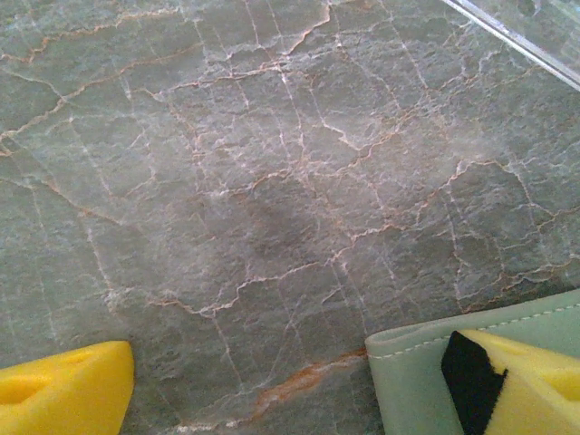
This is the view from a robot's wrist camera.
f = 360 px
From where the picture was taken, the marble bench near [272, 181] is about 9.9 cm away.
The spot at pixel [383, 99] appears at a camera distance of 10.1 cm.
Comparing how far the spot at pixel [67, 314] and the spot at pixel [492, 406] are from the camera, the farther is the spot at pixel [67, 314].
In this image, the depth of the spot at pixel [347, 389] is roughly 10.1 cm.
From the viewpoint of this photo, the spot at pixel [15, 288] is 9.3 cm away.
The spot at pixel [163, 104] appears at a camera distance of 9.6 cm.
